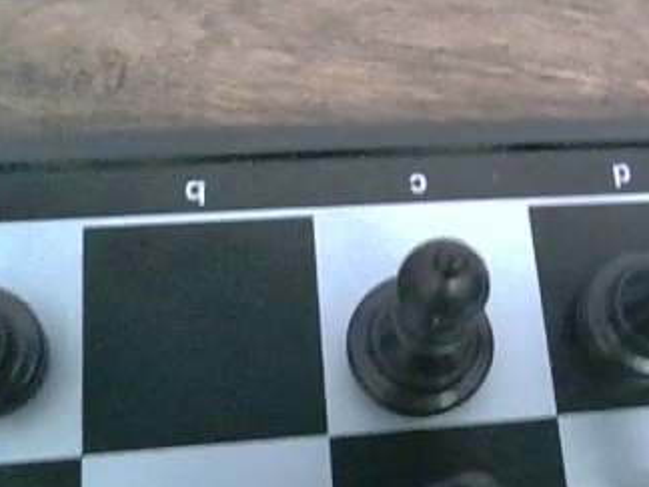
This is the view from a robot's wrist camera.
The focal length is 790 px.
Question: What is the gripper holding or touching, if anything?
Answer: Nothing that can be seen.

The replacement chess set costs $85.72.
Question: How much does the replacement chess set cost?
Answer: The replacement chess set costs $85.72.

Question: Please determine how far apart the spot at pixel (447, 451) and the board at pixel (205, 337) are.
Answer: 3.6 cm

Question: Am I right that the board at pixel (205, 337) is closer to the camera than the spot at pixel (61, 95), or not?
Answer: yes

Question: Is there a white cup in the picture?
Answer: No, there is no white cup in the picture.

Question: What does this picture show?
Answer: It shows a close view of the edge of a black and white chessboard with dark chess pieces on it, resting on a brown wood-like surface.

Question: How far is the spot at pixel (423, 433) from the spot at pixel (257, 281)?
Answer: 3.1 cm

